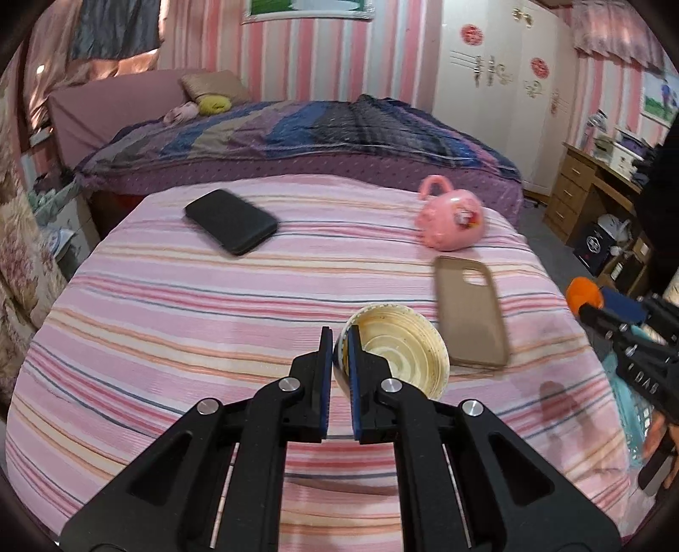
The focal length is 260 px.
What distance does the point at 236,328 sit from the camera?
0.714 feet

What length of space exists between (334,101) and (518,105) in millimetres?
1736

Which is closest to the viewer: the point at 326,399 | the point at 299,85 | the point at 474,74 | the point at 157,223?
the point at 326,399

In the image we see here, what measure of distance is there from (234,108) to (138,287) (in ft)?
6.230

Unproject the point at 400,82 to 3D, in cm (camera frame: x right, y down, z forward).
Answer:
(61.9, -190.1, 210.7)

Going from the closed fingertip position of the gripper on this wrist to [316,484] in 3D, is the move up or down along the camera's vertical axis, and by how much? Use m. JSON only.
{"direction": "down", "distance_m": 0.101}

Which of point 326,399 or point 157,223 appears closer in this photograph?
point 326,399

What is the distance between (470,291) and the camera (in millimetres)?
268

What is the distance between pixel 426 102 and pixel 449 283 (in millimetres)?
2399

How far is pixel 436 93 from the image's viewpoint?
1.669 meters

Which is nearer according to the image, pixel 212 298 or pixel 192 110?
pixel 212 298

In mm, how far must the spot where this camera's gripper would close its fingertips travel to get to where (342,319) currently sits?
106

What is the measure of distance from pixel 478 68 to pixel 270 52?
1994mm

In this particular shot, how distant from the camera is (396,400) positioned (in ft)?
0.221

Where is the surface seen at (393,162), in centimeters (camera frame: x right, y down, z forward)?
(17.5, -34.9, 78.9)

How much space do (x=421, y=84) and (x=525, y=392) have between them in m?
2.864

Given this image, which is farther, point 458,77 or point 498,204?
point 458,77

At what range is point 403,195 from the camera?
41.0 cm

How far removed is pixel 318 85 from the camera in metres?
2.170

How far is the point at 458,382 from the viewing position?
187 mm

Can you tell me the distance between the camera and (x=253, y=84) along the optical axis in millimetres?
2141

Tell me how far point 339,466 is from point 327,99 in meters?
2.835

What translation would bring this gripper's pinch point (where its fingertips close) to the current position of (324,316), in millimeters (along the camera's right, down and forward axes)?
(-14, 7, 107)

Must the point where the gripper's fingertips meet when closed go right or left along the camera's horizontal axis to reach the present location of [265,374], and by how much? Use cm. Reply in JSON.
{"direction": "left", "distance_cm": 5.7}

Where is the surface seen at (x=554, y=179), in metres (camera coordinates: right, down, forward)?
(2.249, -0.945, 1.929)

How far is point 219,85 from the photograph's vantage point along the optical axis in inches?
72.03

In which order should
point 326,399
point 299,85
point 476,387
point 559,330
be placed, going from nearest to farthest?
point 326,399, point 476,387, point 559,330, point 299,85
